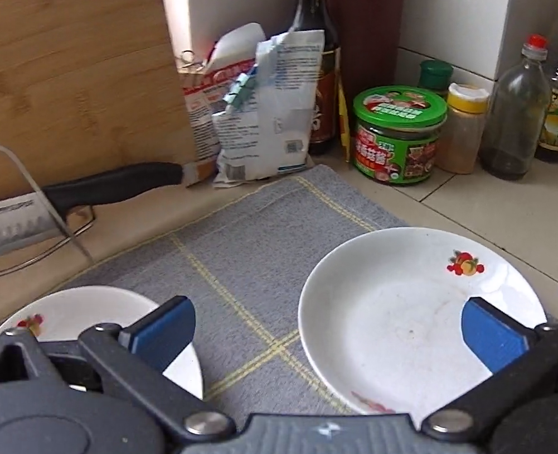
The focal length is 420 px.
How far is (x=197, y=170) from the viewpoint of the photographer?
1.432 feet

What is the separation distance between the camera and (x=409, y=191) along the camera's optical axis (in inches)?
16.75

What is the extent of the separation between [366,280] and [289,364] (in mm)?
92

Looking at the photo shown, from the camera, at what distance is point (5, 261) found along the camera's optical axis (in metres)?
0.33

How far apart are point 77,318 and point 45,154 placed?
0.13 metres

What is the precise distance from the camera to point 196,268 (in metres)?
0.35

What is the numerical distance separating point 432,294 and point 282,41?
0.882 ft

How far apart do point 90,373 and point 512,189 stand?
18.30 inches

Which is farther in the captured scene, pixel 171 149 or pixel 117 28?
pixel 171 149

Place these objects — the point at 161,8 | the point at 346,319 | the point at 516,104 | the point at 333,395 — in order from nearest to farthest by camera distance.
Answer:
1. the point at 333,395
2. the point at 346,319
3. the point at 161,8
4. the point at 516,104

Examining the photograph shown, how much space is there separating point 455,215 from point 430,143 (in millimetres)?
79

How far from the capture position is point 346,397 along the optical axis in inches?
8.83

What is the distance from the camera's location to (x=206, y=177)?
1.485ft

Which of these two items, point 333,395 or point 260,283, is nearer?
point 333,395

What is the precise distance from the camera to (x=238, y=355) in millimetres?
284

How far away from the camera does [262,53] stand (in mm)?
377

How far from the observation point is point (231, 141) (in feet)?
1.34

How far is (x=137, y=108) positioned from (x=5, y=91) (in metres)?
0.12

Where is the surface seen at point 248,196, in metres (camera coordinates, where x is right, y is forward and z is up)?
(-0.031, 0.418, 0.030)

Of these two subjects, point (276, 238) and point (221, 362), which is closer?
point (221, 362)

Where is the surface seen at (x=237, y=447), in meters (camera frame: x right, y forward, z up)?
(-0.007, 0.058, -0.034)

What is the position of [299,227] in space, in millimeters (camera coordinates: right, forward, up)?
(18, 385, 0)

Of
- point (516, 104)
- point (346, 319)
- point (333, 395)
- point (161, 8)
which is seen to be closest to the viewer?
point (333, 395)
